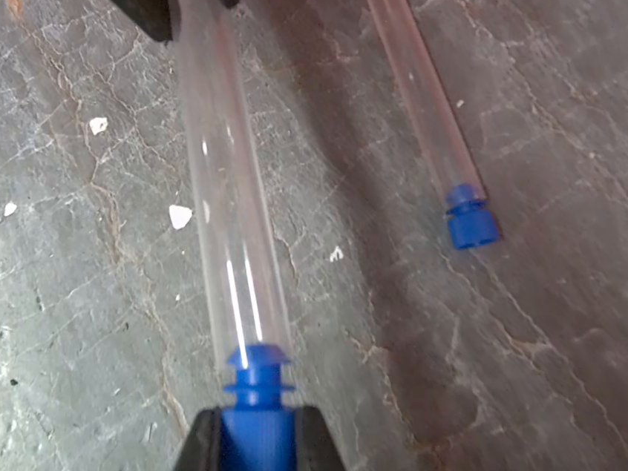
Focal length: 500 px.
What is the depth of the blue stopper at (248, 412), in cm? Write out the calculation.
Real size ≈ 1.3 cm
Endpoints: (222, 412), (292, 412)
Apparent size = 292 - 222 = 70 px
Distance from the camera = focal length * real size / apparent size = 500 * 1.3 / 70 = 9.3 cm
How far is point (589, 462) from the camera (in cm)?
16.3
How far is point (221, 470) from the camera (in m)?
0.09
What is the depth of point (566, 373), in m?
0.17
